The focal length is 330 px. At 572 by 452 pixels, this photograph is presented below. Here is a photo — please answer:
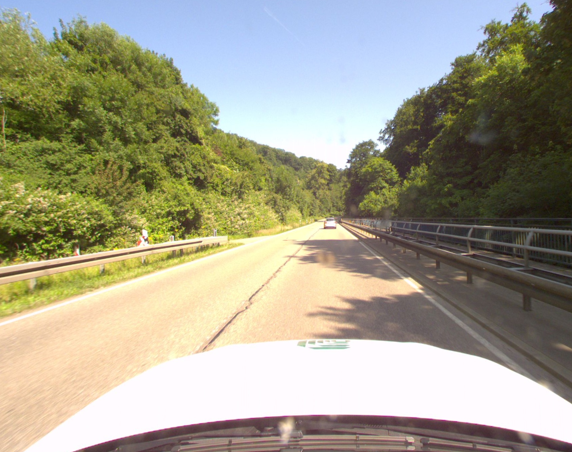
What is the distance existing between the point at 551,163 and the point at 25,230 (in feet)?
78.6

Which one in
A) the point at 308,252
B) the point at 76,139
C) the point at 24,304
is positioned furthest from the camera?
the point at 76,139

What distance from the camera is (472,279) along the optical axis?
19.7ft

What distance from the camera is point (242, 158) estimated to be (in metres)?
42.6

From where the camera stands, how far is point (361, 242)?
57.6ft

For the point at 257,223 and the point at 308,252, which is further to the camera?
the point at 257,223

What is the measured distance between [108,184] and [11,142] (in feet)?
26.1

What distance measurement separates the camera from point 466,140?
116 feet

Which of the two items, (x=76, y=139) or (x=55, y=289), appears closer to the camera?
(x=55, y=289)

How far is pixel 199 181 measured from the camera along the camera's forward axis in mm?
29322

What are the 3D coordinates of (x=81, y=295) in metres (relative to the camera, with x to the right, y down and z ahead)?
(-3.65, 1.23, 6.42)

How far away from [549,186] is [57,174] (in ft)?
86.1

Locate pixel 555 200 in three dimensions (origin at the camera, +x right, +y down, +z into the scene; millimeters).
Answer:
(16308, -1480, 18148)

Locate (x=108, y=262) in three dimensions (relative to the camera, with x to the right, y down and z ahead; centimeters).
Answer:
(-493, 100, 987)

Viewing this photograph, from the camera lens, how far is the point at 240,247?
16641 millimetres

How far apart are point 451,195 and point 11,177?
111 ft

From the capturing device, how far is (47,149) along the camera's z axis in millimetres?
19224

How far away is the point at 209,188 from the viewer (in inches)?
1255

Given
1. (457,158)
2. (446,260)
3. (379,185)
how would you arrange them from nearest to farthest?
1. (446,260)
2. (457,158)
3. (379,185)

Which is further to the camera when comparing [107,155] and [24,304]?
[107,155]

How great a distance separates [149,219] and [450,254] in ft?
60.0

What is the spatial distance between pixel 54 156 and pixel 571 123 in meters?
24.4

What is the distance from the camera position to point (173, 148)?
84.8ft
